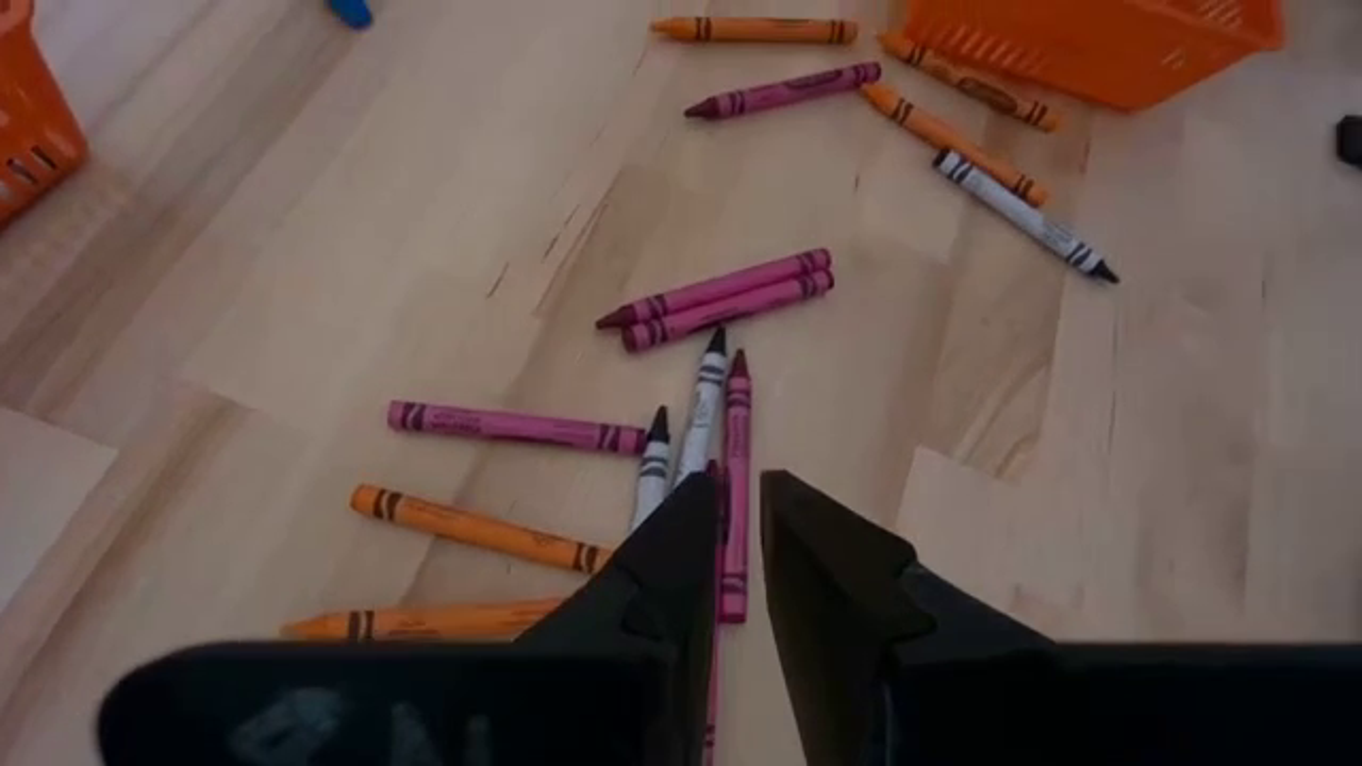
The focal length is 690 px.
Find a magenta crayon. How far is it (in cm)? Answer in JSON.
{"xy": [433, 418], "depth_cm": 21.3}
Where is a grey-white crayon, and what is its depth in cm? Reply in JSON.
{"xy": [711, 375], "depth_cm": 23.6}
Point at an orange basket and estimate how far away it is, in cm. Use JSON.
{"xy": [1122, 52], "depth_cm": 29.0}
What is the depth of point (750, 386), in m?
0.237
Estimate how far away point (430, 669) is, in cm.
3.4
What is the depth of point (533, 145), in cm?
25.8
